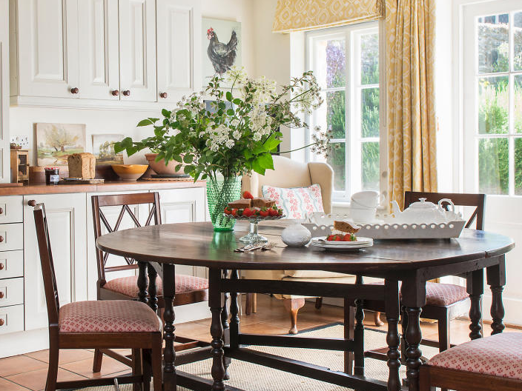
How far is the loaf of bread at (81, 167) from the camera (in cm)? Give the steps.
Opposite edges: (67, 165), (95, 165)
Real size ≈ 17.6 cm
Size in pixels = 95 − 67 = 28 px
Focal length ≈ 710 px
Distance from the camera = focal length × real size / size in pixels = 710 × 17.6 / 28 = 446.3 cm
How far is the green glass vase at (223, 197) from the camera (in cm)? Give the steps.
Opposite edges: (223, 176), (223, 231)
Real size ≈ 22.3 cm
Size in pixels = 231 − 176 = 55 px
Distance from the camera = focal length × real size / size in pixels = 710 × 22.3 / 55 = 287.9 cm
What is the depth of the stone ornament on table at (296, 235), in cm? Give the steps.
Opposite edges: (280, 235), (311, 235)
Real size ≈ 10.8 cm
Size in pixels = 311 − 280 = 31 px
Distance from the camera = focal length × real size / size in pixels = 710 × 10.8 / 31 = 247.4 cm
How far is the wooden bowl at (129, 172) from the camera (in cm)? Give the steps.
Opposite edges: (111, 167), (148, 167)
Real size ≈ 24.2 cm
Size in pixels = 148 − 111 = 37 px
Distance from the camera = focal length × real size / size in pixels = 710 × 24.2 / 37 = 464.4 cm
